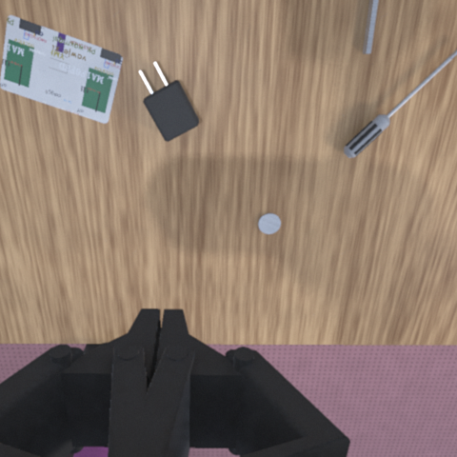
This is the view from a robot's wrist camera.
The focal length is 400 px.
nearer to end effector the coin vs the charger: charger
required fingertip move to reach the screwdriver at <384, 119> (cm; use signs: + is right and up and forward): [15.3, 2.8, 22.5]
depth reading for the driver bit at <370, 27> (cm): 28.7
the card lateral displacement relative to the gripper (cm; count right as positive): -9.8
